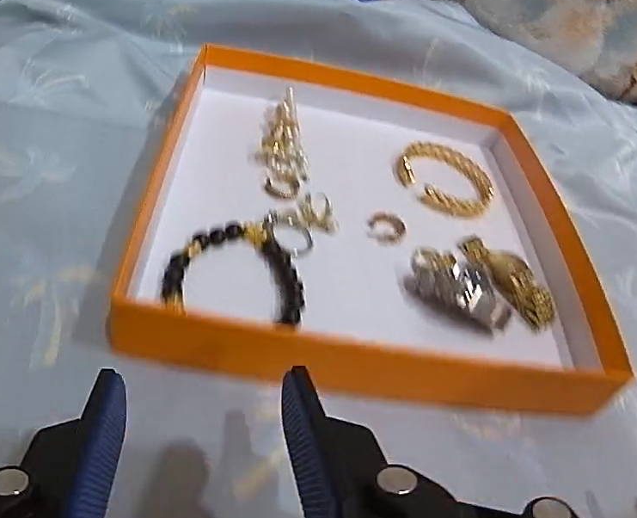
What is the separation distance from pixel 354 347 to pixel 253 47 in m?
0.239

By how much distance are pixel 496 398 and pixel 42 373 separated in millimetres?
163

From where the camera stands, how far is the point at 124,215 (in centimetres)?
21.8

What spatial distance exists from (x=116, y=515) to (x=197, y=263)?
10.8 centimetres

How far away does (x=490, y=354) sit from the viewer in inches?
8.62

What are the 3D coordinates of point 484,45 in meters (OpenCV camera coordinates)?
(0.124, -0.147, 0.342)

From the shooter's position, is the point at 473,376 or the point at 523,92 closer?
the point at 473,376

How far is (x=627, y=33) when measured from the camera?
0.412 metres

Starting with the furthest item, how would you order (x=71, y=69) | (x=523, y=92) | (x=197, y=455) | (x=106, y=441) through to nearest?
(x=523, y=92), (x=71, y=69), (x=197, y=455), (x=106, y=441)

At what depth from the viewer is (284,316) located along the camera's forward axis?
0.200m

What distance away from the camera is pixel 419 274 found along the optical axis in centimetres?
22.6

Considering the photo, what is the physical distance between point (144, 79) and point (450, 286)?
21.2 cm

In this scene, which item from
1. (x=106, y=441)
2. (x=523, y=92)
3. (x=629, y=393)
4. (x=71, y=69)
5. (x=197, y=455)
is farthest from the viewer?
(x=523, y=92)

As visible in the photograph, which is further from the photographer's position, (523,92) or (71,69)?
(523,92)

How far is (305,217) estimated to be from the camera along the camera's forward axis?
24.7cm

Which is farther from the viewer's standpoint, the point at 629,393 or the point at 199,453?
the point at 629,393

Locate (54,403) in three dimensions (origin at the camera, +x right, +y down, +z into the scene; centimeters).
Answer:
(-8.1, 4.6, 14.6)

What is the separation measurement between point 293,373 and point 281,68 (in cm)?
23.3

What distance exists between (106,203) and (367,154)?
0.495ft

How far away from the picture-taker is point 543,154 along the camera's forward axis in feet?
1.142

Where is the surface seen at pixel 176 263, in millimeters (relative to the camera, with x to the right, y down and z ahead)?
(-55, 2, 200)

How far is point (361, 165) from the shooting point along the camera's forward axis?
0.290m

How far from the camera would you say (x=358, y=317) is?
0.702ft
